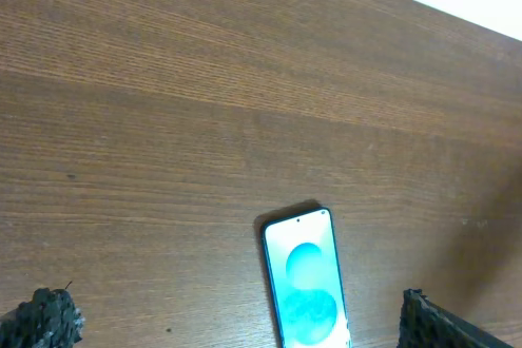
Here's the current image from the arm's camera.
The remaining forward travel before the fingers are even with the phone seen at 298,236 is 19.6 centimeters.
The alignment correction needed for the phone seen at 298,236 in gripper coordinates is 5.1 centimeters to the right and 10.6 centimeters down.
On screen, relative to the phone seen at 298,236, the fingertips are lower.
